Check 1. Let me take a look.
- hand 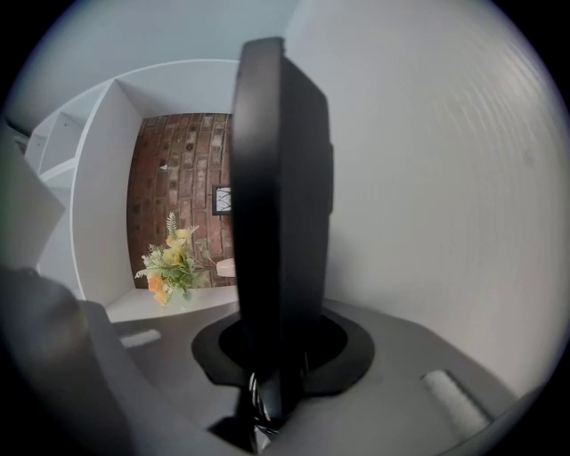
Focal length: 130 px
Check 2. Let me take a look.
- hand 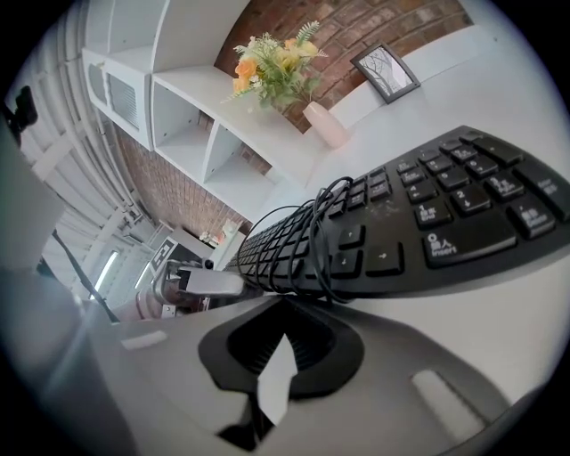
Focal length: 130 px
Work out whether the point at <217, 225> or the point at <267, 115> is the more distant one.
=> the point at <217, 225>
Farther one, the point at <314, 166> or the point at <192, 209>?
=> the point at <192, 209>
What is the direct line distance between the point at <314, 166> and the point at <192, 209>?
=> 1525 millimeters
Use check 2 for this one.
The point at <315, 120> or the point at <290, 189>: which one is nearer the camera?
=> the point at <315, 120>
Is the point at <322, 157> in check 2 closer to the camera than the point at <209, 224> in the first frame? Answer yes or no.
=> yes
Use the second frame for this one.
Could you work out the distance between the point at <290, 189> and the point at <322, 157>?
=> 128 millimeters
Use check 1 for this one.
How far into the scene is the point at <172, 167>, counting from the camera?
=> 429 millimeters
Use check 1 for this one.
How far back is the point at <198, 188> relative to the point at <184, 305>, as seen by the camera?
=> 228 millimeters
